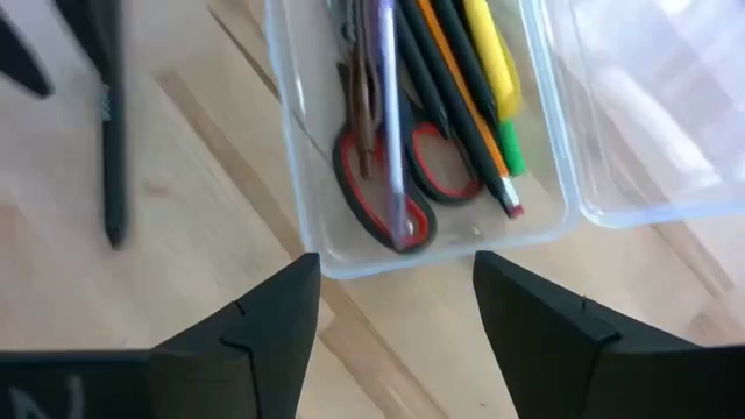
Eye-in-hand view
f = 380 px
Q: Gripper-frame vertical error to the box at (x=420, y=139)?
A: Up 2.1 cm.
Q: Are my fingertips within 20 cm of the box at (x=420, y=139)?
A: Yes.
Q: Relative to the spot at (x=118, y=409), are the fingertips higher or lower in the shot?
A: Higher.
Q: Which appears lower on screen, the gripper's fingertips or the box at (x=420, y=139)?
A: The gripper's fingertips.
